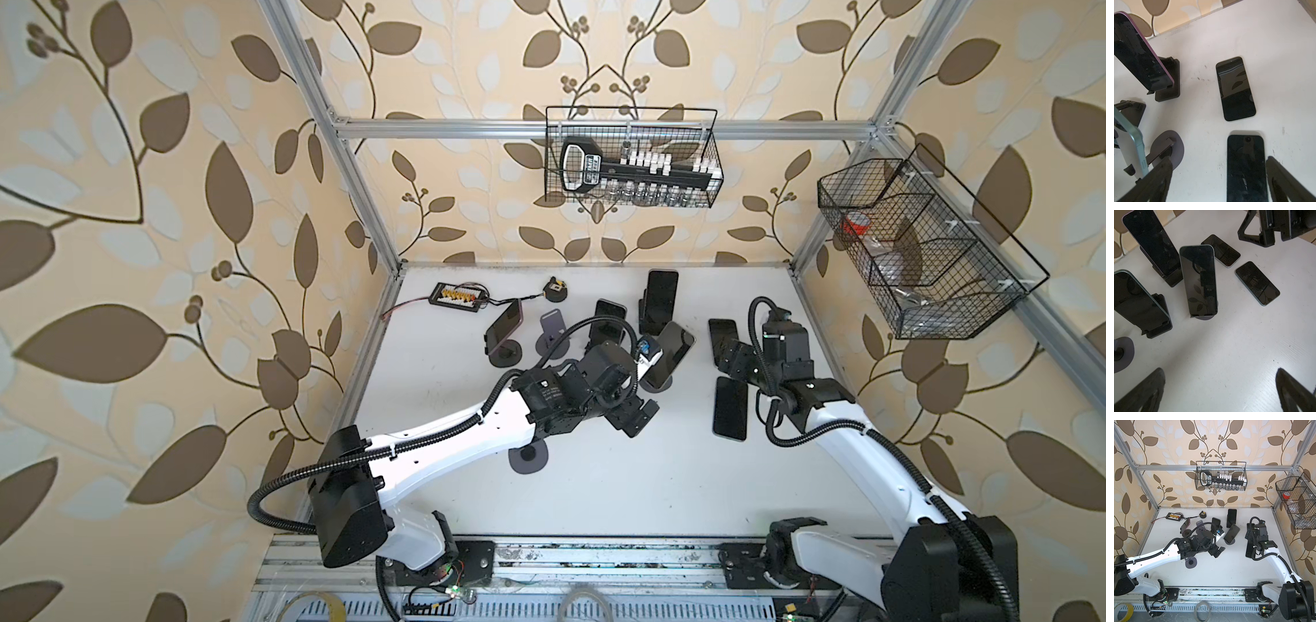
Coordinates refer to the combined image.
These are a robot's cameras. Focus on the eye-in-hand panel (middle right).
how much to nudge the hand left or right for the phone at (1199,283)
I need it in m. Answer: left 0.045 m
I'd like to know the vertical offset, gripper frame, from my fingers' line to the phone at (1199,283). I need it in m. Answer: up 0.025 m
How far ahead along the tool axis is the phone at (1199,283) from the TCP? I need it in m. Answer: 0.191 m
